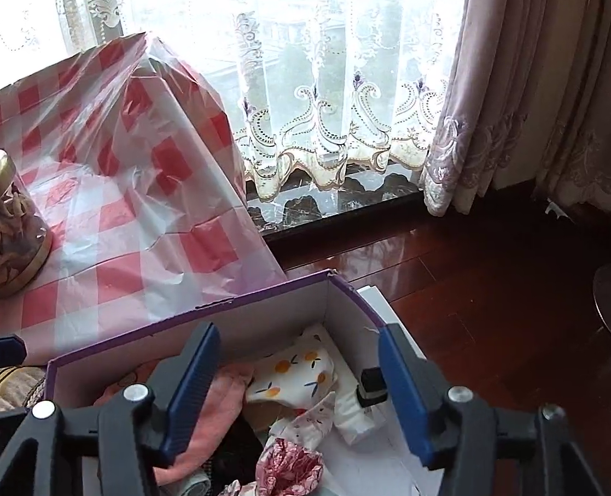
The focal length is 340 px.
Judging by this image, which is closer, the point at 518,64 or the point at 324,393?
the point at 324,393

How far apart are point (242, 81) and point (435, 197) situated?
0.715 m

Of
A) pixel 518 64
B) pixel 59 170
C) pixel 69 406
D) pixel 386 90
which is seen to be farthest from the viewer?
pixel 386 90

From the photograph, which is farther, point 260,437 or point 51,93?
point 51,93

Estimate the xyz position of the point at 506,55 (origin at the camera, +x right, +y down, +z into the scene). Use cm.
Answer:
(54.3, -51.0, 67.5)

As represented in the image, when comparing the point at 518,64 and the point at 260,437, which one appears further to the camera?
the point at 518,64

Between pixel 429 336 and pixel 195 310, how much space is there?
81.4cm

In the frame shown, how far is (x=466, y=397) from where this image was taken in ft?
0.244

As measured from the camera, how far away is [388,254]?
1.139 m

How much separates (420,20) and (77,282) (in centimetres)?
103.6

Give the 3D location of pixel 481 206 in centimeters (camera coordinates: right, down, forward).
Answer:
(73.6, -17.1, 126.7)

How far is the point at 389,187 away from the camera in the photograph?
124.5cm

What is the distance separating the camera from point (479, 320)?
939 mm

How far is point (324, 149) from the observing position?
99.6cm

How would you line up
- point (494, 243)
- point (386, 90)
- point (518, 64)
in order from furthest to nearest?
1. point (494, 243)
2. point (386, 90)
3. point (518, 64)

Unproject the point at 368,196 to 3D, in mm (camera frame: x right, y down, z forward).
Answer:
(236, -190, 1233)

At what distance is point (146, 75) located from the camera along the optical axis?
13.81 inches

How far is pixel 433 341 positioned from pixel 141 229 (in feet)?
2.755

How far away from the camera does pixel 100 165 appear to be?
0.439 m

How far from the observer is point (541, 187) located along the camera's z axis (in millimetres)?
1249

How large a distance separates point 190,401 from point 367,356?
24.5 cm

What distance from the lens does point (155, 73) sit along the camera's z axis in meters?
0.353

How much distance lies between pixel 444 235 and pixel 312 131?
24.09 inches
